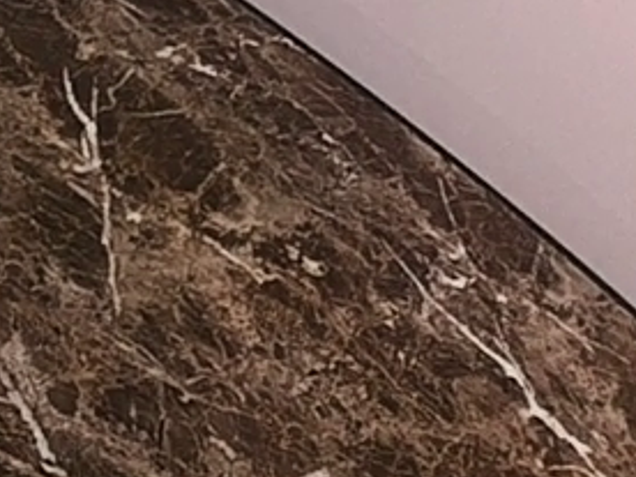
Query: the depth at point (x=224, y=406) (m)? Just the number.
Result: 0.388
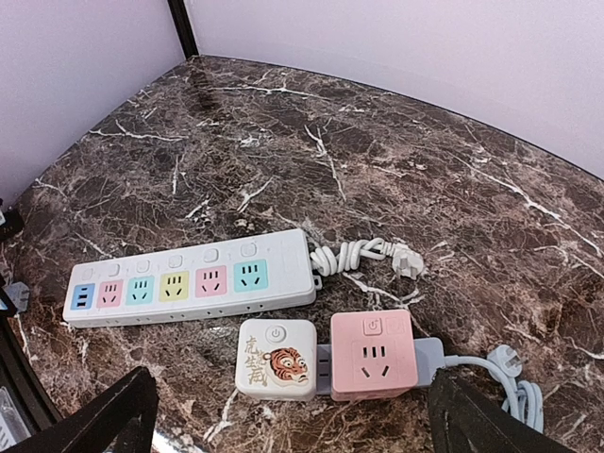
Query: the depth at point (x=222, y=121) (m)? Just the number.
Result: 0.540
